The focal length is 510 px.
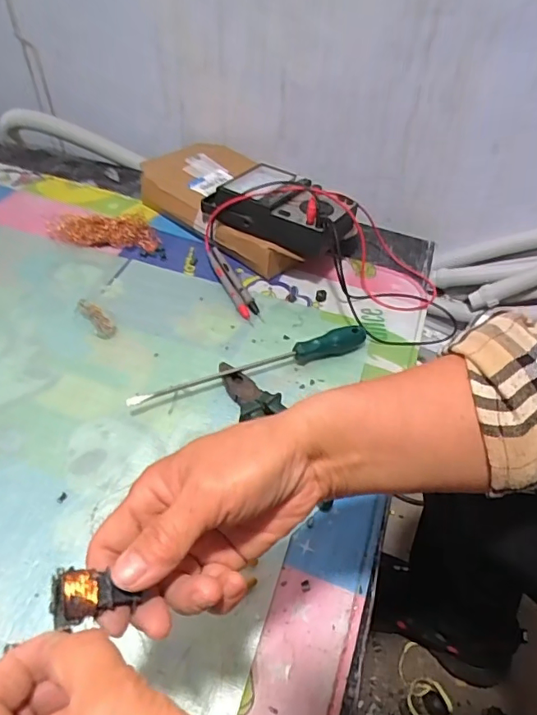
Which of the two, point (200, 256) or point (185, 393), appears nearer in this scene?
point (185, 393)

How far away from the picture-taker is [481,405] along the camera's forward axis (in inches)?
11.38

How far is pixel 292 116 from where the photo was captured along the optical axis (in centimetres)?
84.2

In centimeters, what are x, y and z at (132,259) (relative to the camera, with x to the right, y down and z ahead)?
(-18.7, -13.4, 71.0)

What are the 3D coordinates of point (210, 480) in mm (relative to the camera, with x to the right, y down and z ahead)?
(-27, 58, 240)

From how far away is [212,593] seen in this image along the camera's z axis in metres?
0.224

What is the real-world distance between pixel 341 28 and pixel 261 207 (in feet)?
1.080

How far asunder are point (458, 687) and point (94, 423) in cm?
56.4

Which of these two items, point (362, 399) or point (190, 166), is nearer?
point (362, 399)

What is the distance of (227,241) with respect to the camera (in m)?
0.714

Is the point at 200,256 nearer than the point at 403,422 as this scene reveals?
No

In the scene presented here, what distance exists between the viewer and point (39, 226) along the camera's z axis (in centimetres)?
72.3

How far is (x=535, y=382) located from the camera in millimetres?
286

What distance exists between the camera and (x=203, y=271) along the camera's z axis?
2.343ft

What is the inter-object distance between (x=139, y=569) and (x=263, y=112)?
793mm

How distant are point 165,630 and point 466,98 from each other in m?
0.802

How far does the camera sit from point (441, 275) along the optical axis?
0.918 metres

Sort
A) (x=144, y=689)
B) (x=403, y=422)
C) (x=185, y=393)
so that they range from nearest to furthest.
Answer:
1. (x=144, y=689)
2. (x=403, y=422)
3. (x=185, y=393)

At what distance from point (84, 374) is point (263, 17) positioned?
534mm

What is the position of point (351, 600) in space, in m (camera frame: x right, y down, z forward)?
(0.070, 0.205, 0.426)

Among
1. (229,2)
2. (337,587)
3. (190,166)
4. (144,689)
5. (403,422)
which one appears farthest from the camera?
(190,166)

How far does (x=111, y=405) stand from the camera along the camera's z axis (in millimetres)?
545

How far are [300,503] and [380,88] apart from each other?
0.726 metres
